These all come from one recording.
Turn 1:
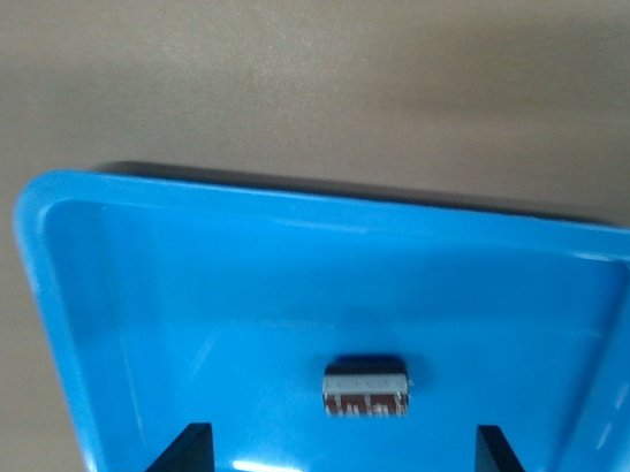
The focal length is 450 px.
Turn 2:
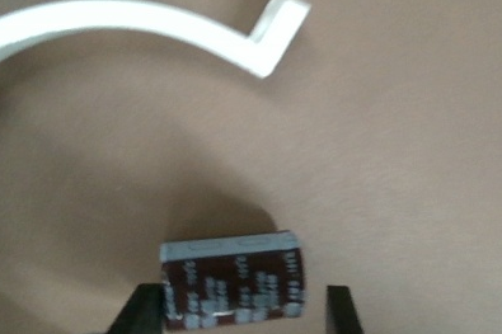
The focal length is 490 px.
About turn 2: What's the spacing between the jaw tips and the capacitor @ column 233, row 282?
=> The distance from the fingertips to the capacitor @ column 233, row 282 is 2.7 cm.
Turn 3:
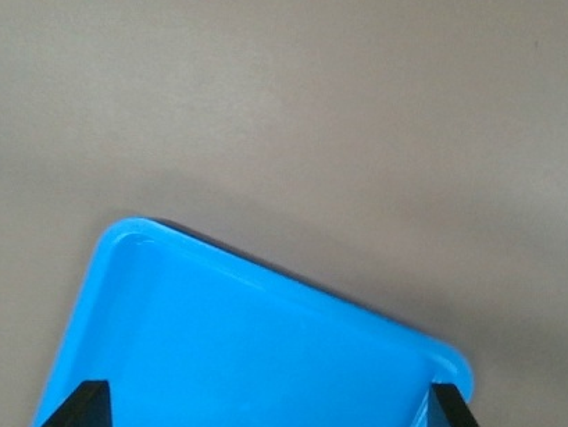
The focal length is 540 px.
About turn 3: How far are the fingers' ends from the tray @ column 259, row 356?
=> The Euclidean distance from the gripper fingertips to the tray @ column 259, row 356 is 32.0 cm.
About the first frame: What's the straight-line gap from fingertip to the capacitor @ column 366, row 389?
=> The capacitor @ column 366, row 389 lies roughly 8.6 cm from the fingertips.
